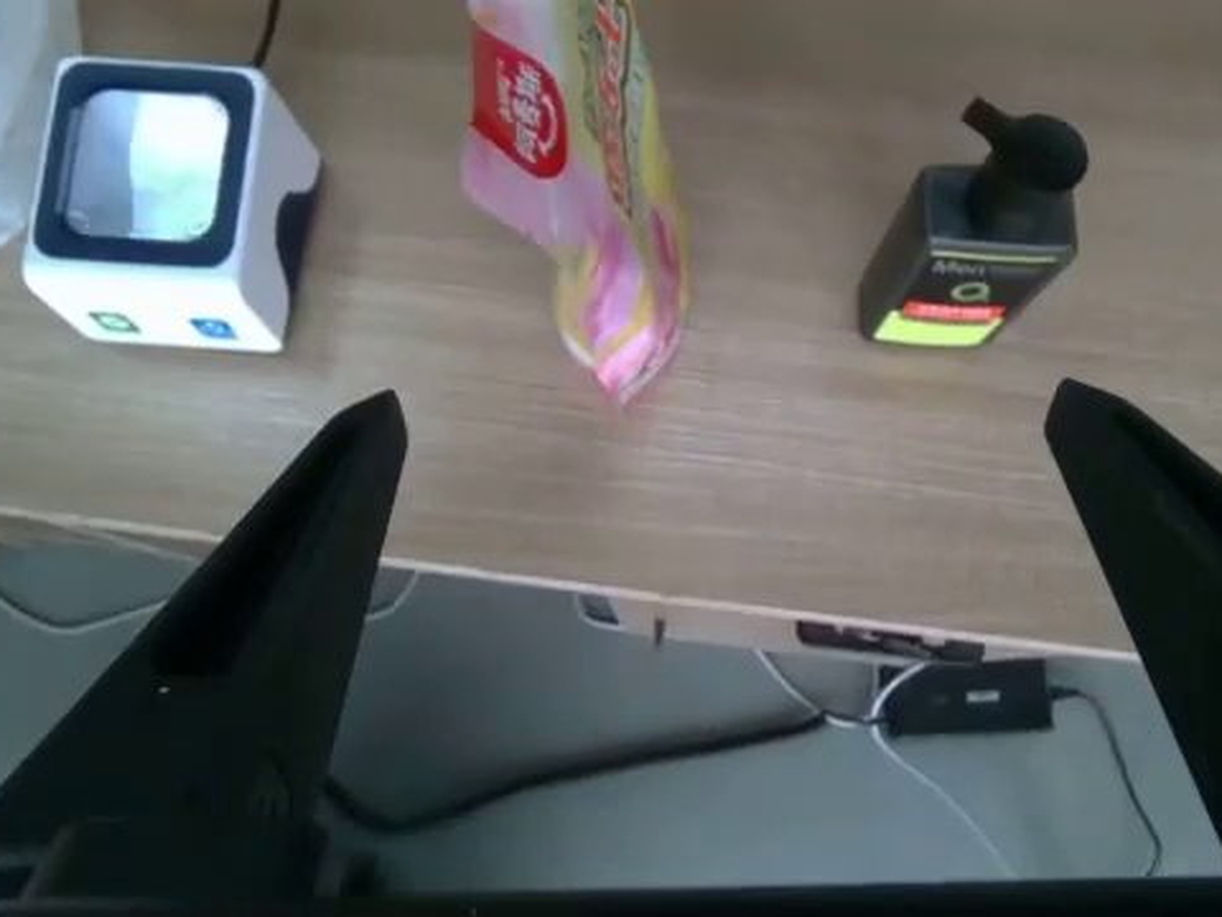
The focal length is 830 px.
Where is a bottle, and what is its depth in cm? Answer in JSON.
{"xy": [963, 243], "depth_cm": 30.9}
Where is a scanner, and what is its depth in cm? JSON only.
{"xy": [166, 207], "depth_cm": 35.0}
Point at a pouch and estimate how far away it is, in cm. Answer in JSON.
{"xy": [584, 177], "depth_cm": 23.7}
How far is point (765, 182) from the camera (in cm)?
42.7
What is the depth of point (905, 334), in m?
0.389
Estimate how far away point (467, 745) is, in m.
1.060
